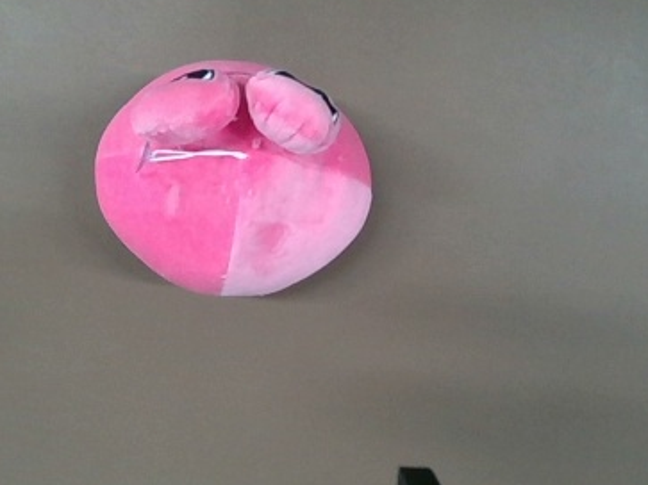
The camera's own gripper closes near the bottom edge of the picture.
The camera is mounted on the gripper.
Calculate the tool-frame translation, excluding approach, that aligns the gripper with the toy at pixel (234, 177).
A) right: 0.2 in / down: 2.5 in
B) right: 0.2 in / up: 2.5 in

B

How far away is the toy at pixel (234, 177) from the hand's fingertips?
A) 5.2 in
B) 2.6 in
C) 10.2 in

C

